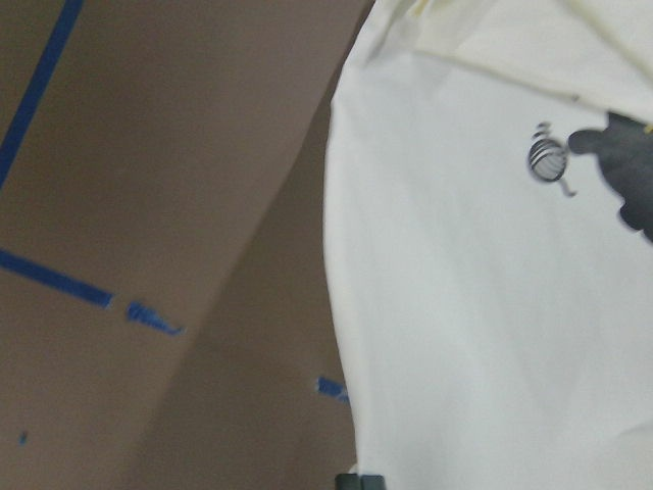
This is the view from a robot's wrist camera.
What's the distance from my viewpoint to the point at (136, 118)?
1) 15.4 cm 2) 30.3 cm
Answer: 2
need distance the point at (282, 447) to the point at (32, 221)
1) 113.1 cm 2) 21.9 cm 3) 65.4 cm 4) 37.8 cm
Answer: 2
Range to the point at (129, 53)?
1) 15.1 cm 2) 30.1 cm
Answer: 2
